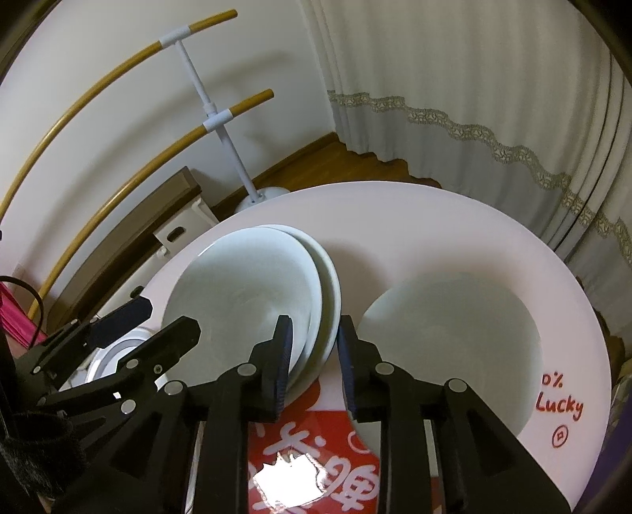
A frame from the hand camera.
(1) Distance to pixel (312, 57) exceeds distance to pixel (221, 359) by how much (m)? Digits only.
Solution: 0.930
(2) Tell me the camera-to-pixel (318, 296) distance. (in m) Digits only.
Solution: 0.125
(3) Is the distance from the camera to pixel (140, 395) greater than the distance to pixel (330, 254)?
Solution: No.
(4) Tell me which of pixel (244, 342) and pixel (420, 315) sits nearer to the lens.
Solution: pixel (420, 315)
